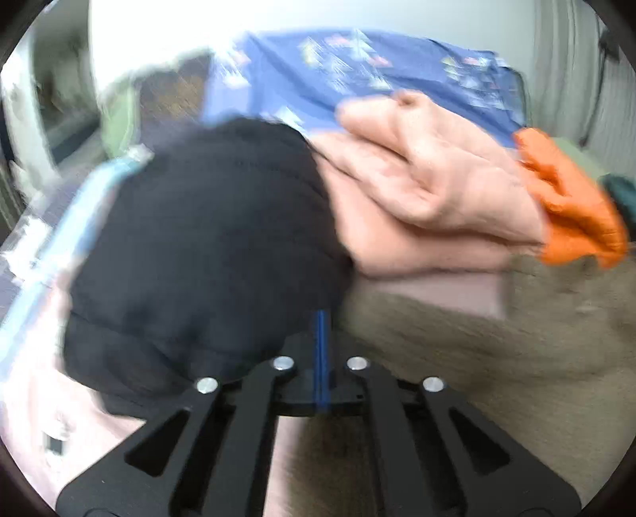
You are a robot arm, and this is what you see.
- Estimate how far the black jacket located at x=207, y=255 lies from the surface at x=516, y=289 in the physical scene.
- 9.6 inches
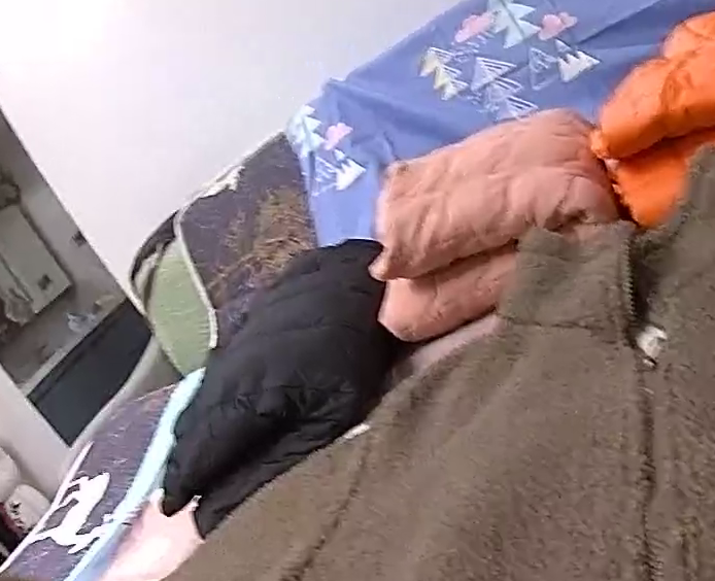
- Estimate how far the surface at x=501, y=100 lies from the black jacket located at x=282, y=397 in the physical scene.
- 39.5 inches
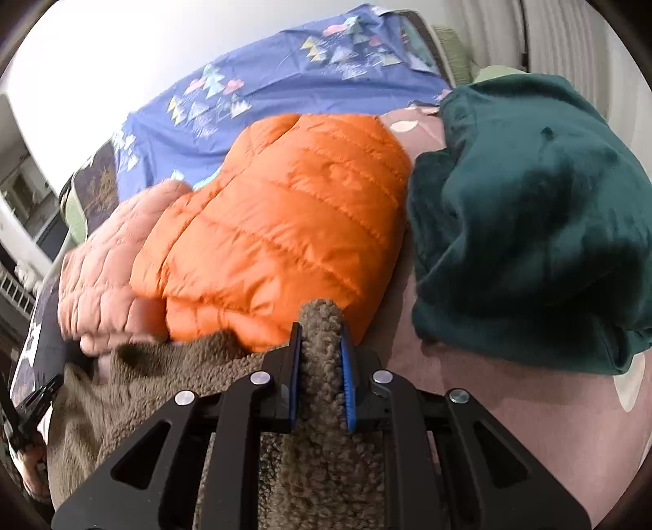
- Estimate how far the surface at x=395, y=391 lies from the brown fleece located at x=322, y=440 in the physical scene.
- 1.2 inches
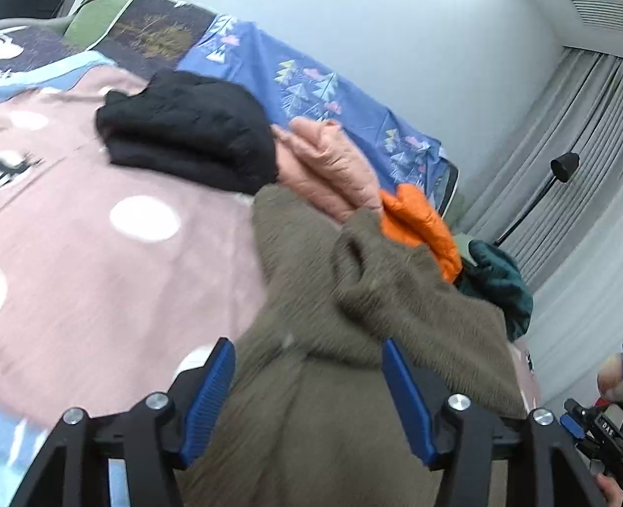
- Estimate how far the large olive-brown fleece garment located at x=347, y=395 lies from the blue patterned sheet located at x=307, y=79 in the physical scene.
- 53.4 inches
